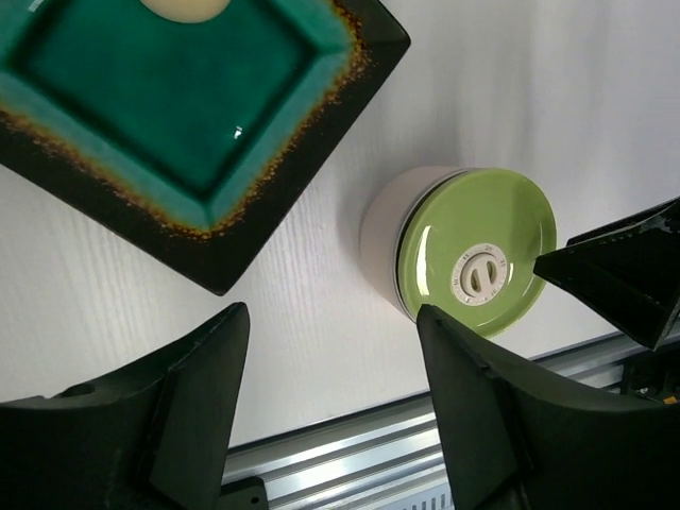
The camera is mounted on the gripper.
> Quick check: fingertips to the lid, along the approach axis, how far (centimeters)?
10 cm
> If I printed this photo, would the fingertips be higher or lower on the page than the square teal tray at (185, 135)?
Lower
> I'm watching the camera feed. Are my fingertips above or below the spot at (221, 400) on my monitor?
Above
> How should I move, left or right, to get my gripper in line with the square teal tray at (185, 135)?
Left
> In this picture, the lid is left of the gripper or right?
Right
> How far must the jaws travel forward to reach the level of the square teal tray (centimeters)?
13 cm
